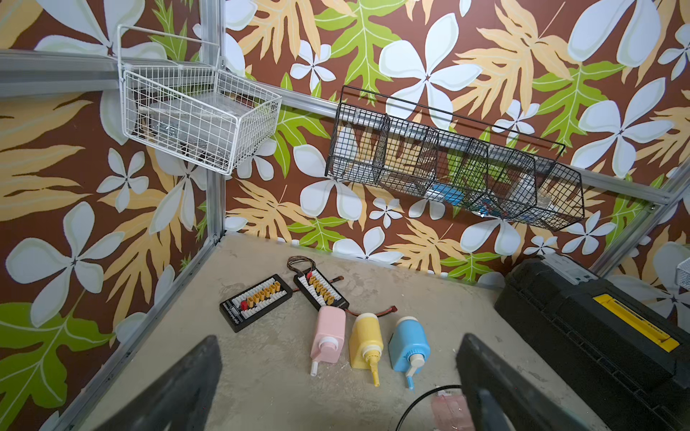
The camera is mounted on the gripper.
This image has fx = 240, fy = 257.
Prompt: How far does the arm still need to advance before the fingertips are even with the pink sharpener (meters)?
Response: 0.227 meters

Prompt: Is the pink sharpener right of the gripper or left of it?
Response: left

